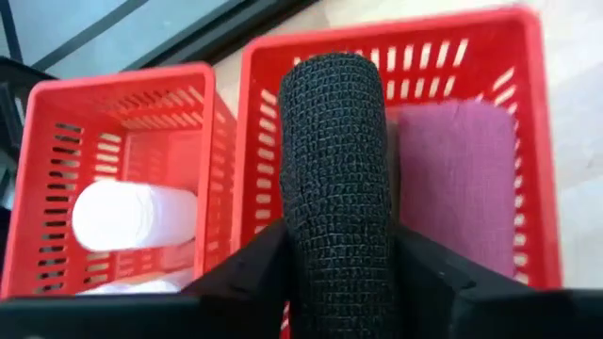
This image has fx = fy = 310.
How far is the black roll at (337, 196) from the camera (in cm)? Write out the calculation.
Actual span ≈ 3.3 cm
Edge pixels: (283, 201), (390, 193)
Span in the image = √((390 - 283)² + (201 - 193)²) = 107 px
Depth = focal length × actual span / span in the image = 310 × 3.3 / 107 = 9.6 cm
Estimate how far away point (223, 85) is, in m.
0.195
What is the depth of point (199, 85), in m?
0.140
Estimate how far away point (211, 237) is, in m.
0.121
